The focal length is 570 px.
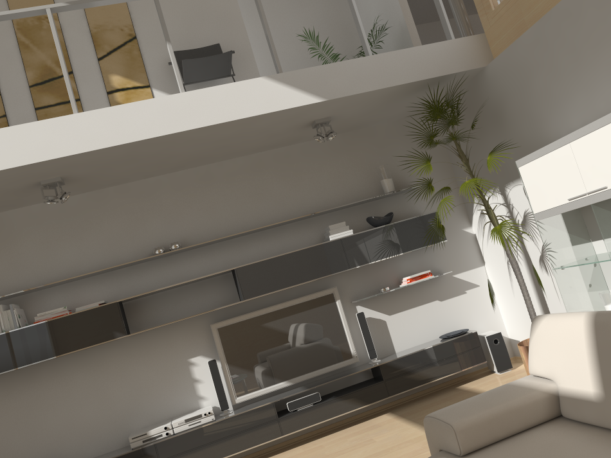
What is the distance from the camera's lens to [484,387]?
16.6 ft

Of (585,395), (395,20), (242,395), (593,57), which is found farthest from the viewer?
(395,20)

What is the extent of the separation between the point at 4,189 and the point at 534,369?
3.95m

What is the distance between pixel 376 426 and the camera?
4.87m

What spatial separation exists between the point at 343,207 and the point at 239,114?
1.54m

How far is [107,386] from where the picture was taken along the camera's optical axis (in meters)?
4.94

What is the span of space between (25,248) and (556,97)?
14.9 ft

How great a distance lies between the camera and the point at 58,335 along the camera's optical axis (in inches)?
183

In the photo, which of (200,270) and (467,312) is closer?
(200,270)

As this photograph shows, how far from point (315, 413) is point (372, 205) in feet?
6.78

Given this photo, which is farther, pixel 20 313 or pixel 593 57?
pixel 20 313

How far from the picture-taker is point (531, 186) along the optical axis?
4.16m

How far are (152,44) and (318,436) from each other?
4.01 metres

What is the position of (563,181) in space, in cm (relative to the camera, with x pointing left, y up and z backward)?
(-174, 32, -382)

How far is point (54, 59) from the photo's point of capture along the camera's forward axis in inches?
209

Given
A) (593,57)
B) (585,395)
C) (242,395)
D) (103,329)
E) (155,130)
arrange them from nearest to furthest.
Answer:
(585,395) < (593,57) < (155,130) < (103,329) < (242,395)

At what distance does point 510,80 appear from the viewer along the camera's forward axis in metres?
4.70

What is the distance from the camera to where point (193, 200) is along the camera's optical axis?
17.6 ft

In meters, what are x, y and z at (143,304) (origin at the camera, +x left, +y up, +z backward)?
(1.45, -0.68, -5.11)

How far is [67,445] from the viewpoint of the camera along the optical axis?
4801 mm

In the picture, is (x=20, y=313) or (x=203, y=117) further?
(x=20, y=313)

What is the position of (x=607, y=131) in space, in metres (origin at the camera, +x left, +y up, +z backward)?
(-1.79, 0.58, -3.35)

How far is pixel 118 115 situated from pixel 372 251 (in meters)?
2.50
